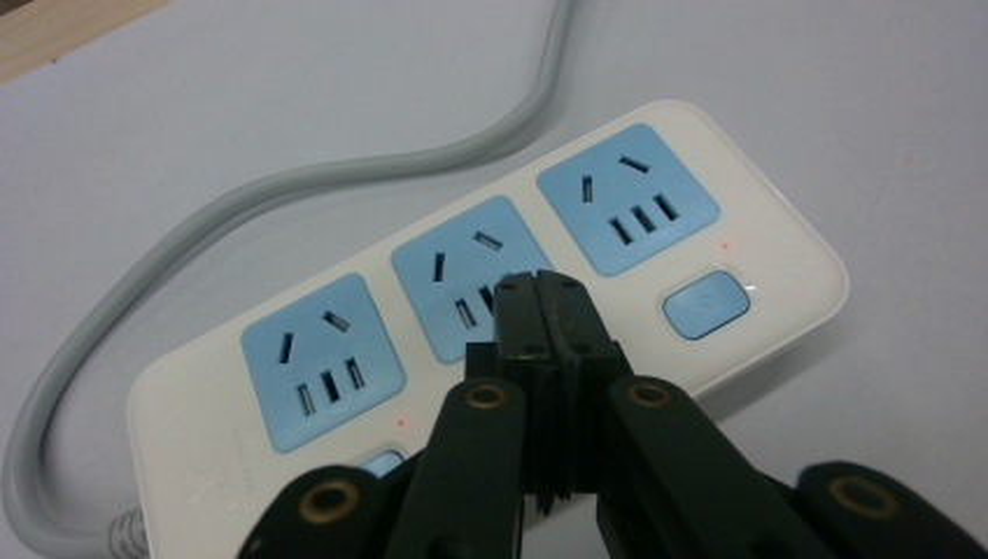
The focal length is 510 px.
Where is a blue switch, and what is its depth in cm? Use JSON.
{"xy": [711, 301], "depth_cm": 11.3}
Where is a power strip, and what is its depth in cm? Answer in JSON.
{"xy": [306, 390], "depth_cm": 11.8}
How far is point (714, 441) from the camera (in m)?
0.061
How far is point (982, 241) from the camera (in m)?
0.143
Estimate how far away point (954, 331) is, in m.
0.134
